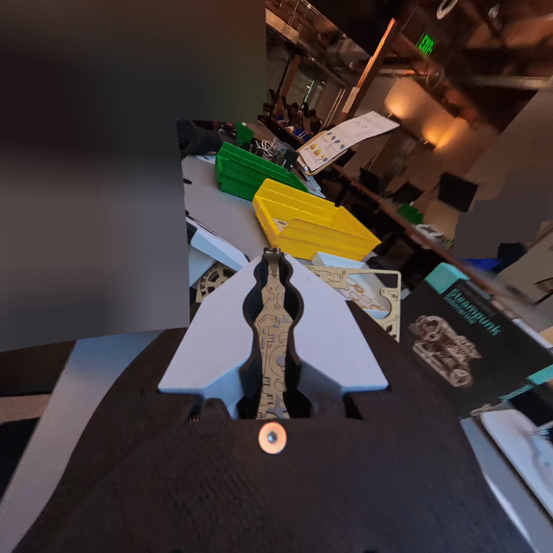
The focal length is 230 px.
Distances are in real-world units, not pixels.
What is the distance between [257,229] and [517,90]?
6808mm

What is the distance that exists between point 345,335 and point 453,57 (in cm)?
688.5

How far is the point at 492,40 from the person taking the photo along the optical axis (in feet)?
12.269

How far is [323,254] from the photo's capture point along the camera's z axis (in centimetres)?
57.6

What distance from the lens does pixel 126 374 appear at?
68 mm

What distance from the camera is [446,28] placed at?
4040mm

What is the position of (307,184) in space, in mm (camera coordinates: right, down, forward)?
(181, -530, 1341)

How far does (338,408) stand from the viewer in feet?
0.192

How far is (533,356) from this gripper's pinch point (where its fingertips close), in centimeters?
37.9

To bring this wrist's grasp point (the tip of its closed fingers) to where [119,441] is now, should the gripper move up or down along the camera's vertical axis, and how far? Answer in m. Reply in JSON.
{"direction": "down", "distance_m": 0.051}

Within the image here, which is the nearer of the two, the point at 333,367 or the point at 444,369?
the point at 333,367

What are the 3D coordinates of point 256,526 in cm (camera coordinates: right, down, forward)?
(-0.3, 4.2, 3.9)

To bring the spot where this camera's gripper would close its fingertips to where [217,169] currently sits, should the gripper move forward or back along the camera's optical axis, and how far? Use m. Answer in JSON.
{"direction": "forward", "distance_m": 0.586}

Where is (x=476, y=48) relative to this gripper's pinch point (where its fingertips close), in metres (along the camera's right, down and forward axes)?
(3.642, -4.125, 4.064)

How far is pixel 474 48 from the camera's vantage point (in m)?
4.213

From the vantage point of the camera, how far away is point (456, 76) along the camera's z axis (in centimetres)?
450.2

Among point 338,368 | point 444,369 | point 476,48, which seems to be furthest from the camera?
point 476,48

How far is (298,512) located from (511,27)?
6314 mm

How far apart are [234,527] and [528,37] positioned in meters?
6.062

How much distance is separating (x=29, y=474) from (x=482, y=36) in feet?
21.698

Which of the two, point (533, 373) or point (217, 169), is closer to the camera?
point (533, 373)

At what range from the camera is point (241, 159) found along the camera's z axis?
84.9 centimetres

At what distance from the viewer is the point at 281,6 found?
4.972m

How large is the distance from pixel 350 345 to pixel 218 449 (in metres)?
0.047

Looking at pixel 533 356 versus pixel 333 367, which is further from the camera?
pixel 533 356

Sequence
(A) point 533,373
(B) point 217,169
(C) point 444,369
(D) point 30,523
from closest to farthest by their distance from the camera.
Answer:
(D) point 30,523
(A) point 533,373
(C) point 444,369
(B) point 217,169

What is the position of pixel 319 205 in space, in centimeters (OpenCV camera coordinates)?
(13.3, -21.7, 71.2)
